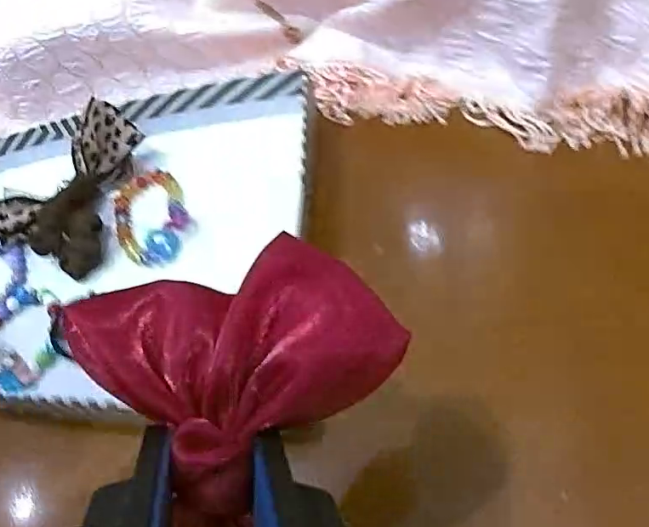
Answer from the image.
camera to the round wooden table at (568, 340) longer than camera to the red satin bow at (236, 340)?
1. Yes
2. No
1. Yes
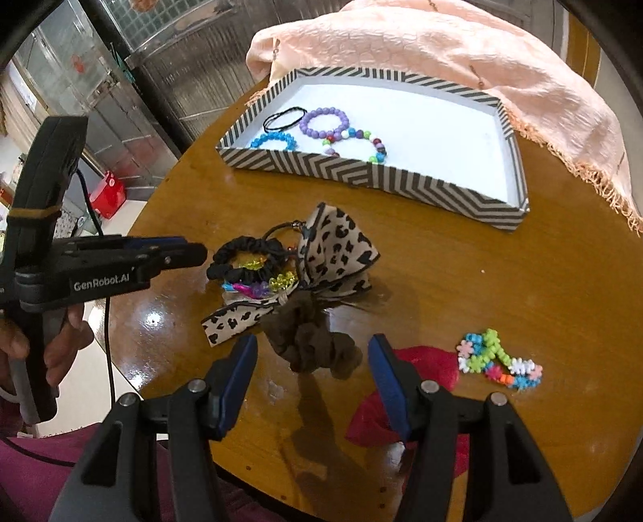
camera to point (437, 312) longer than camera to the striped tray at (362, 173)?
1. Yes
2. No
2. No
